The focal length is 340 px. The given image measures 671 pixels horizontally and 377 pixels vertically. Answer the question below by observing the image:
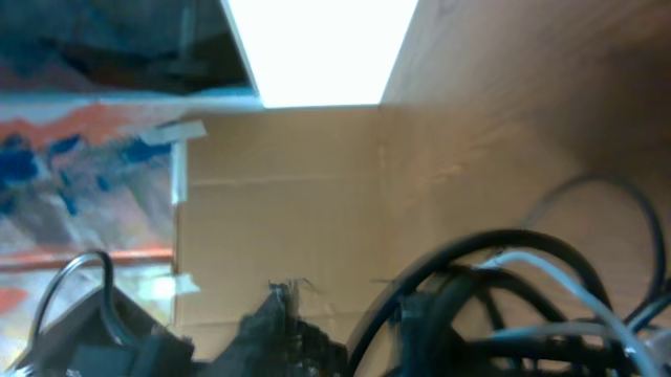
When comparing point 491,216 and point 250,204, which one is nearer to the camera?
point 491,216

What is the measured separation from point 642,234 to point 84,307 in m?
0.342

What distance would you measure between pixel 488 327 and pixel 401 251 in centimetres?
42.6

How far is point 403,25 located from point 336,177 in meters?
0.454

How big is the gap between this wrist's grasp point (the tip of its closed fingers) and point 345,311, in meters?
0.889

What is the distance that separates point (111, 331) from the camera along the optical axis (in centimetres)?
17.9

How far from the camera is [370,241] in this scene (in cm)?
97.1

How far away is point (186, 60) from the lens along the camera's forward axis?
3.163ft

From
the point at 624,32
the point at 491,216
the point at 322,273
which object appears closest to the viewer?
the point at 624,32

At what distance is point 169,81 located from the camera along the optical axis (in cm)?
103.4

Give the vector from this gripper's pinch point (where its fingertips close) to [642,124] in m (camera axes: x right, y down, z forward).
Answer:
(0.195, -0.074, 0.117)

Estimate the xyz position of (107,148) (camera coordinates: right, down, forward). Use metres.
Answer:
(-0.671, -0.115, 1.006)

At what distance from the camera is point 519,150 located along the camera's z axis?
13.47 inches

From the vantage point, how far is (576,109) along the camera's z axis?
26.4 centimetres

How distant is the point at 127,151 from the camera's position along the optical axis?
39.67 inches

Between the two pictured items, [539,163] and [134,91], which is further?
[134,91]

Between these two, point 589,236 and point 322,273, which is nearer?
point 589,236

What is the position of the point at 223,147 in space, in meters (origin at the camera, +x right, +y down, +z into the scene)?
(-0.326, -0.120, 1.022)

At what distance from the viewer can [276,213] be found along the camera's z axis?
982 millimetres

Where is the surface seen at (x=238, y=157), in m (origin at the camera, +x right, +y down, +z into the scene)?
(-0.280, -0.087, 1.017)

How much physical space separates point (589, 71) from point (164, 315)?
3.359 ft

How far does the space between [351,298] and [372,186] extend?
323 mm

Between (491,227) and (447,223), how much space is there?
139 mm

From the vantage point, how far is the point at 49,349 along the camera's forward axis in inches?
6.66

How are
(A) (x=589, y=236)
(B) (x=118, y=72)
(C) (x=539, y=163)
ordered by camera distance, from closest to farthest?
(A) (x=589, y=236)
(C) (x=539, y=163)
(B) (x=118, y=72)

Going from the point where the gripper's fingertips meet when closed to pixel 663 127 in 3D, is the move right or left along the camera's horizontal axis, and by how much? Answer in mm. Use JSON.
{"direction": "right", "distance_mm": 196}

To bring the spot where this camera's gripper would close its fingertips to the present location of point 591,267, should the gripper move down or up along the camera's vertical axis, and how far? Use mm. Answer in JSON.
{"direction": "down", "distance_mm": 27}
